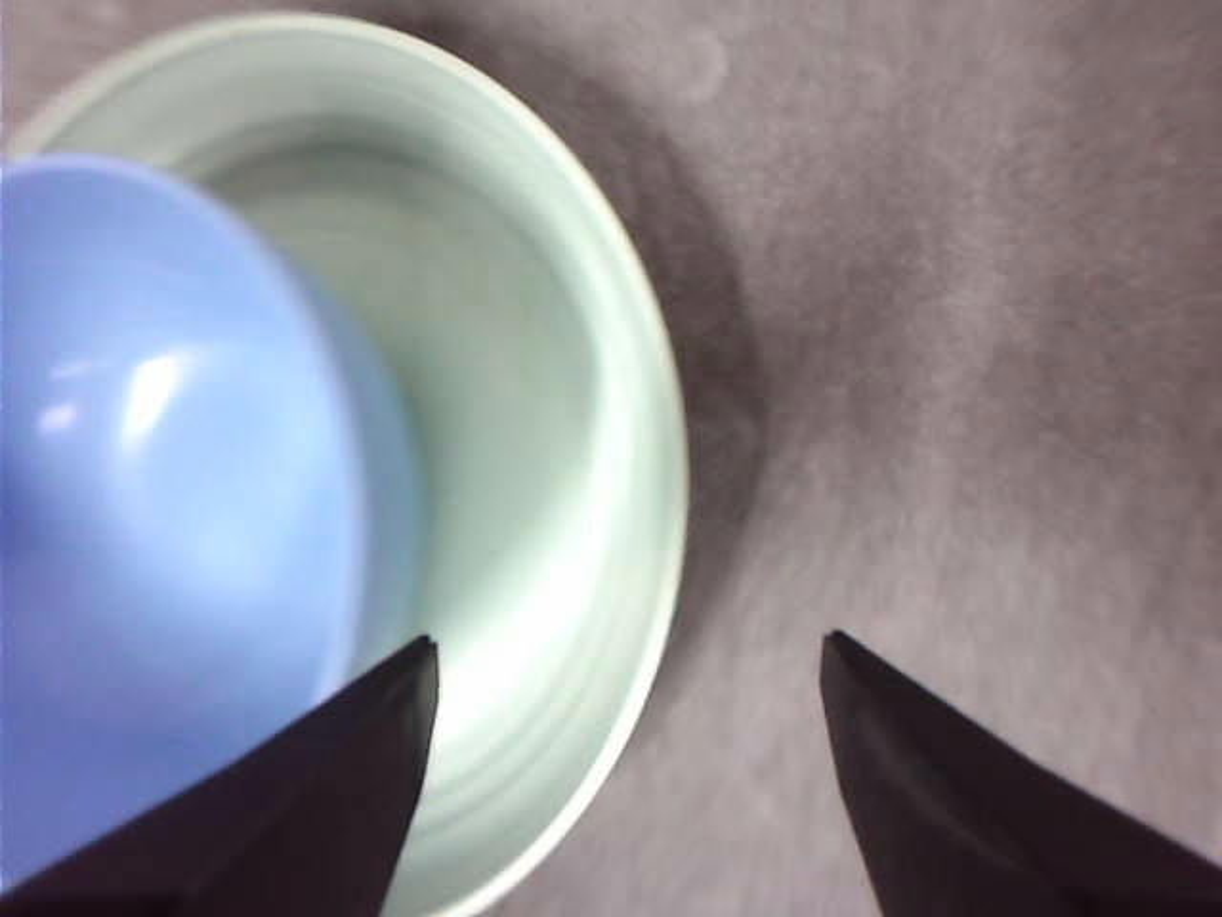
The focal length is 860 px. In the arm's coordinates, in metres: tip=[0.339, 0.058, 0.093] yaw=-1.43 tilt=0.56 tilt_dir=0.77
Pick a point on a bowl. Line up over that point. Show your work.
Bowl: pixel (155, 497)
Where the gripper would land: (731, 617)
Error right in the image ≈ -0.145 m
Error up in the image ≈ 0.025 m
Image right, in the arm's axes = (cos(yaw), sin(yaw)) = (cos(-1.43), sin(-1.43)) = (0.140, -0.990)
Image up, in the arm's axes = (-sin(yaw), cos(yaw)) = (0.990, 0.140)
Move = error right * image right + error up * image up = -0.145 * (0.140, -0.990) + 0.025 * (0.990, 0.140) = (0.004, 0.147) m
Goal = tip + move = (0.339, 0.058) + (0.004, 0.147) = (0.343, 0.205) m
Length of the move = sqrt(0.004^2 + 0.147^2) = 0.147 m
Lined up before moving (within 0.02 m)? 0.147 >= 0.02, so no
